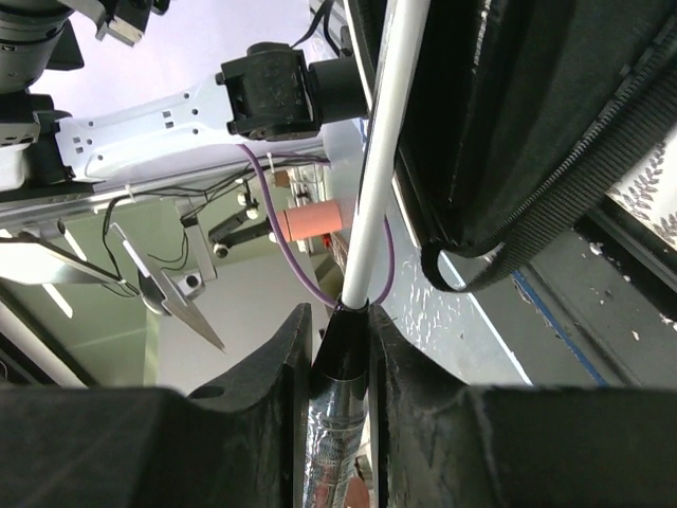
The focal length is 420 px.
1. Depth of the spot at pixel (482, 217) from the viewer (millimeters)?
146 millimeters
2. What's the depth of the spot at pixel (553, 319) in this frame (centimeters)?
24.2 centimeters
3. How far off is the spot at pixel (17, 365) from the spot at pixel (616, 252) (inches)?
140.7 inches
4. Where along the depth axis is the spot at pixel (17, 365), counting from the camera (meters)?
2.787 meters
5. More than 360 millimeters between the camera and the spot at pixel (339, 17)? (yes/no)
yes
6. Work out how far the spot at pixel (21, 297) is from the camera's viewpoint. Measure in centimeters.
257.8 centimeters
